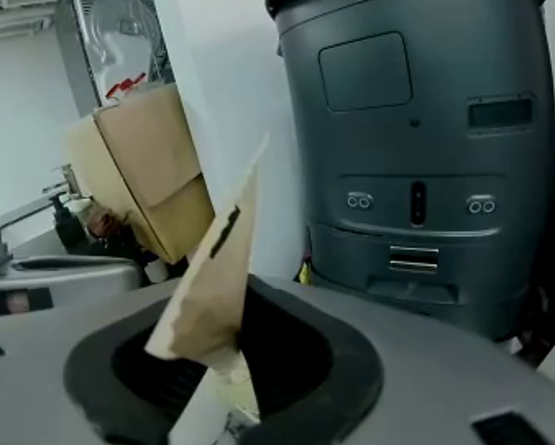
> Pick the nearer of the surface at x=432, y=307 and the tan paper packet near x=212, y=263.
The tan paper packet near x=212, y=263 is closer.
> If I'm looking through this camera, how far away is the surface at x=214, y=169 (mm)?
That's 610 mm.
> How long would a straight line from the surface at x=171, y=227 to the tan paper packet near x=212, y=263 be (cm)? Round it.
About 63 cm, straight-line.
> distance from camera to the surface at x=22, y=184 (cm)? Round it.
That's 177 cm.
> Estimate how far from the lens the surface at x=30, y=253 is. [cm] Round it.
51 cm or so.
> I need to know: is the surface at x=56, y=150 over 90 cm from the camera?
Yes
